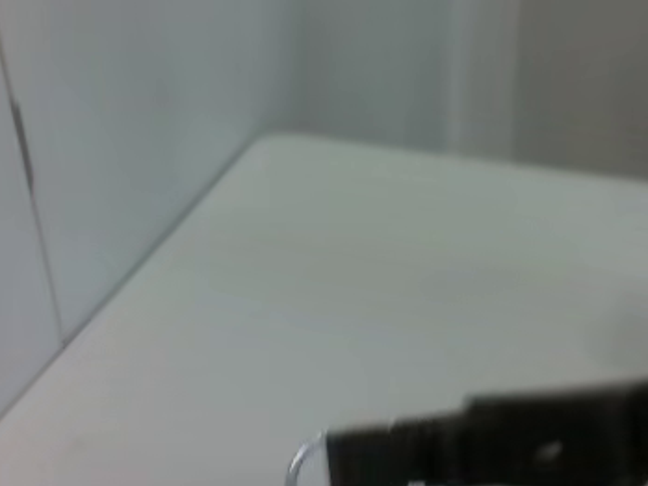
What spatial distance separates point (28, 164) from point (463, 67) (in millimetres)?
771

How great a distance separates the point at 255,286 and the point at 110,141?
13.0 centimetres

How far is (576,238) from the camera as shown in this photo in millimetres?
718

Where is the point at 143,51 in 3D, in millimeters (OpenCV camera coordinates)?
(-99, -106, 620)

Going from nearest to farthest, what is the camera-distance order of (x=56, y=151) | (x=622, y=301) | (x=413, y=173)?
1. (x=56, y=151)
2. (x=622, y=301)
3. (x=413, y=173)

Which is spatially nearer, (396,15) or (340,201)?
(340,201)

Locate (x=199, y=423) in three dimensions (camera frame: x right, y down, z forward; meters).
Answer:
(-0.064, 0.093, 0.583)

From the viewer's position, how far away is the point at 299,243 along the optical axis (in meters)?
0.714

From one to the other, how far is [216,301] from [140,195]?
76mm

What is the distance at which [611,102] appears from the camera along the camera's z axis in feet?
4.600

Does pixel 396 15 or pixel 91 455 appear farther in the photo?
pixel 396 15

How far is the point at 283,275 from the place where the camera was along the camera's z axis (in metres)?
0.686

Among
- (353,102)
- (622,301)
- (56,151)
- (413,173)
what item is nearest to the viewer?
(56,151)

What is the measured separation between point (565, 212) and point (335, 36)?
9.85 inches

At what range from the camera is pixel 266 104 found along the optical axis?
31.15 inches

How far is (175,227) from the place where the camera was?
0.710 m

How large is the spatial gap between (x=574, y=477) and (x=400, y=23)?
0.704 meters

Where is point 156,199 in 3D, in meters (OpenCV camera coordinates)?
(-0.100, -0.026, 0.674)

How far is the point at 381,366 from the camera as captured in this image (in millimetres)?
618

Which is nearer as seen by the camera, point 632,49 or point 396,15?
point 396,15

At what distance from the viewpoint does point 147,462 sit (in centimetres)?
56.1

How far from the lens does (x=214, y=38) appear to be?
27.26 inches

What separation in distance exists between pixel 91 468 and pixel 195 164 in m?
0.224
